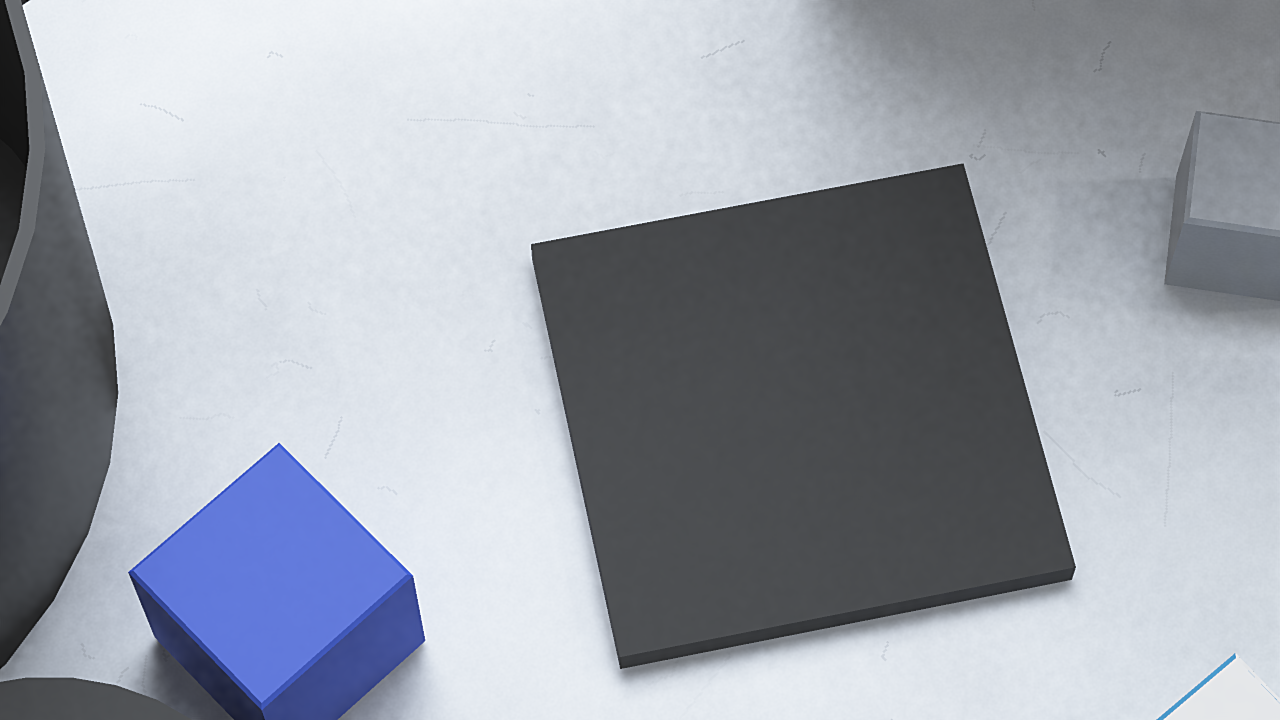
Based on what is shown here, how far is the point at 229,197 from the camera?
76.0 centimetres

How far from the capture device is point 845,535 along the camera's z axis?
71.7 cm

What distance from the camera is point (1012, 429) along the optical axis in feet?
2.39

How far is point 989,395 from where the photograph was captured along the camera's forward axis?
0.73 meters

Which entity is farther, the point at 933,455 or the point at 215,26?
the point at 215,26

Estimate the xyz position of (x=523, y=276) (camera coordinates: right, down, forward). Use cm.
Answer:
(-2.6, -1.9, 75.2)

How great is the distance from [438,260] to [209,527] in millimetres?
100

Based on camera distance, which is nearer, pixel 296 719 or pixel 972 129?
pixel 296 719

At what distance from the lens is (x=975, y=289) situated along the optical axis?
2.432ft

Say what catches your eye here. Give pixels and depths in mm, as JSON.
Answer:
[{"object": "cube", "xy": [280, 598], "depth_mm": 676}]

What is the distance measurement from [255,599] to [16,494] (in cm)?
5.2

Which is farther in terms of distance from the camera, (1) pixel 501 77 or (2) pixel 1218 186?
(1) pixel 501 77

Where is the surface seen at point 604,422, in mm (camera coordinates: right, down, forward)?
(-8, 14, 728)

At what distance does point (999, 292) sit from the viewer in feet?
2.43

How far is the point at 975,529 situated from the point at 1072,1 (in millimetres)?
139

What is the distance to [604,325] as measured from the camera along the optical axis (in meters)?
0.74

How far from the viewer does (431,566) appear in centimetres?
72.3

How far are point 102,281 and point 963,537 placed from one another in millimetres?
202
